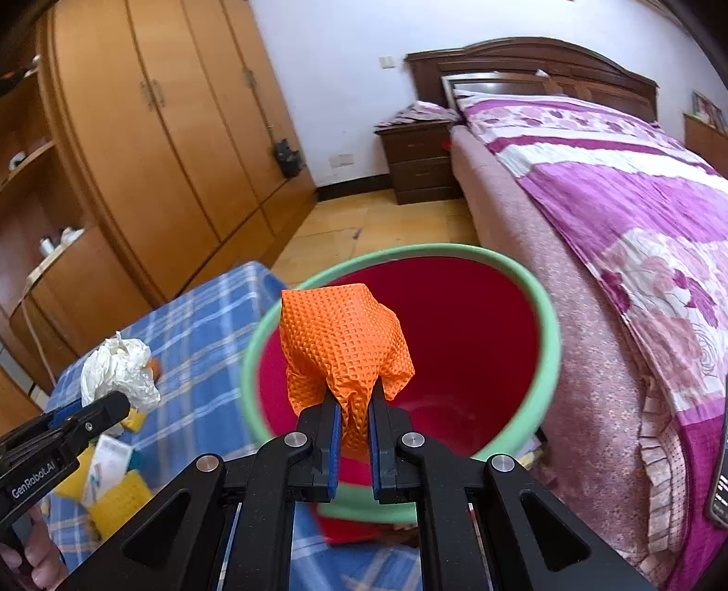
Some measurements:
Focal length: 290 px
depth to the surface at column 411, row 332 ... 0.3 m
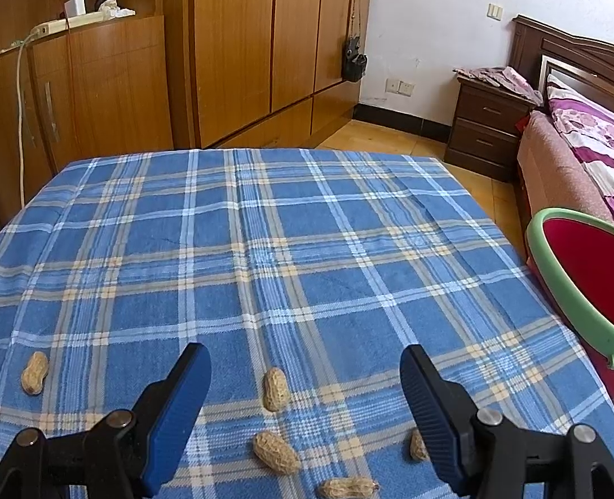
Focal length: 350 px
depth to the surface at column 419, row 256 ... 0.3 m
